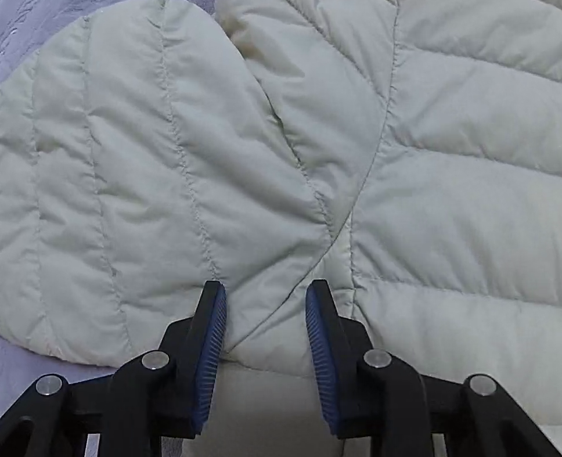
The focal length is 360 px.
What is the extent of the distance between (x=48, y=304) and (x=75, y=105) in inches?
3.69

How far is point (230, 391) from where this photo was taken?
0.12m

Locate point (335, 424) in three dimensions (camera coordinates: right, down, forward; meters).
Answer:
(0.013, 0.044, 0.071)

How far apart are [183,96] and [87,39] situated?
0.07m

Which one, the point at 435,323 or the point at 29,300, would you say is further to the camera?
the point at 29,300

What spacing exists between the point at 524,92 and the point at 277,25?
0.343ft

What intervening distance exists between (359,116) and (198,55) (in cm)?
6.9

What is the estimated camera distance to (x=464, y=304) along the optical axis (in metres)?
0.11

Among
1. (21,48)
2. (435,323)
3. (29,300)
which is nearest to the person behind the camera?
(435,323)

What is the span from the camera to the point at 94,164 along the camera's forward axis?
13.4cm

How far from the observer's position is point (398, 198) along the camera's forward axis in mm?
116

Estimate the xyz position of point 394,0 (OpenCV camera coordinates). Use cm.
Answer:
(5.3, -10.1, 13.0)

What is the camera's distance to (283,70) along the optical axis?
124 mm

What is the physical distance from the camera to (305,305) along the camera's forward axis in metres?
0.11

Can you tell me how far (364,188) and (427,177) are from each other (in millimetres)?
23

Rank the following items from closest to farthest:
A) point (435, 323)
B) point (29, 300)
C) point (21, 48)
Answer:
point (435, 323), point (29, 300), point (21, 48)

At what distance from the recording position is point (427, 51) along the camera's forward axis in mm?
125

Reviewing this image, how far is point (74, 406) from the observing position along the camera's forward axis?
0.219ft

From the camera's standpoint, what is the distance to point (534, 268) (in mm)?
101

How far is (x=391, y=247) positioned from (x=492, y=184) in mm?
44

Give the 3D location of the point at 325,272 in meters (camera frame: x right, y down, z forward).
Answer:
(0.015, 0.014, 0.117)

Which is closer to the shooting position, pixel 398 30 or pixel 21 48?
pixel 398 30
